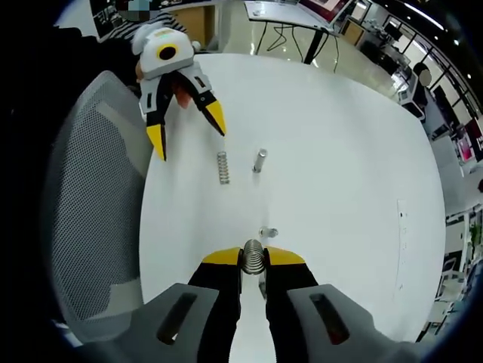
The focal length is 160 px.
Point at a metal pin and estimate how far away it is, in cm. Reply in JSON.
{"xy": [262, 153], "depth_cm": 21.3}
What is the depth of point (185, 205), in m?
0.239
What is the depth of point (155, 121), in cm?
17.3
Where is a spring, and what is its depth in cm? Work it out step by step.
Location: (223, 175)
Edges: (221, 152), (225, 184)
Apparent size = sqrt((225 - 221)^2 + (184 - 152)^2) = 32 px
True size ≈ 5.5 cm
Depth = focal length * true size / apparent size = 160 * 5.5 / 32 = 27.5 cm
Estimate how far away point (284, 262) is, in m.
0.085
